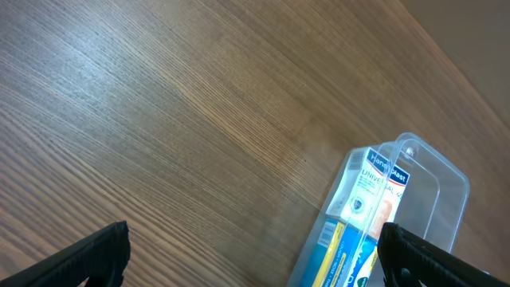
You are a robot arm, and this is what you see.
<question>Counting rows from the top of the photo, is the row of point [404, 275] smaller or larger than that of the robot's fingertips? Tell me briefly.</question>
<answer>The row number is larger for point [404, 275].</answer>
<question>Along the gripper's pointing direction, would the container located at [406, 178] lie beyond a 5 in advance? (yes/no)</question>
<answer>Yes</answer>
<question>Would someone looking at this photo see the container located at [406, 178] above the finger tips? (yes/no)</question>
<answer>Yes.</answer>
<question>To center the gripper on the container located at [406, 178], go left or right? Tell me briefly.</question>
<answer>My answer: right.</answer>
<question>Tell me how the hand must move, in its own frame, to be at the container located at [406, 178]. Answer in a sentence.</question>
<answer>The gripper should go 8.3 in to the right, 5.1 in down and 9.1 in forward.</answer>
